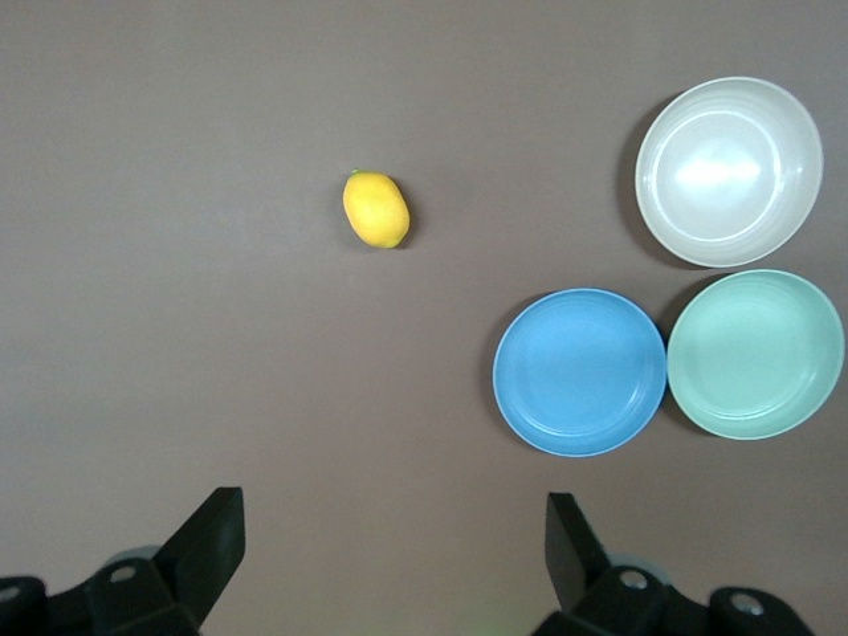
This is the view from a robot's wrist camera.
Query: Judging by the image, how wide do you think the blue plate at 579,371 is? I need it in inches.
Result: 7.9 in
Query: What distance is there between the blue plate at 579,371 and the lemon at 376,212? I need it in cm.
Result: 29.7 cm
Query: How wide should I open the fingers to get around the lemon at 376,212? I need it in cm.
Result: 6.2 cm
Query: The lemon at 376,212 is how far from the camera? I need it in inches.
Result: 20.4 in
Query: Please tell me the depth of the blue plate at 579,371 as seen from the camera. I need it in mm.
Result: 603 mm
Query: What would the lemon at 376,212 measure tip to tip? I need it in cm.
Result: 8.7 cm
